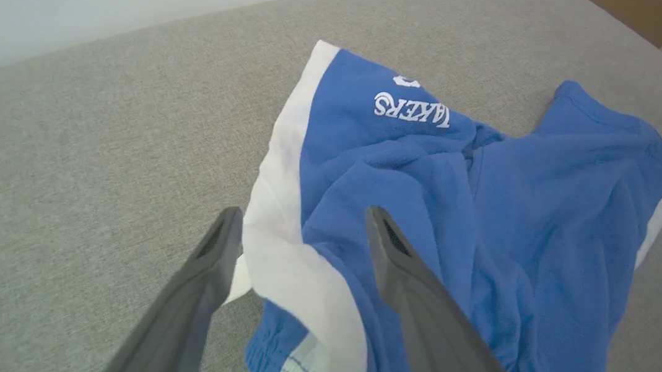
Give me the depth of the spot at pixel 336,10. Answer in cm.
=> 33.4
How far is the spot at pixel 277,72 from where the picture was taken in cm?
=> 26.0
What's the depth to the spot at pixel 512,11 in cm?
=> 38.1
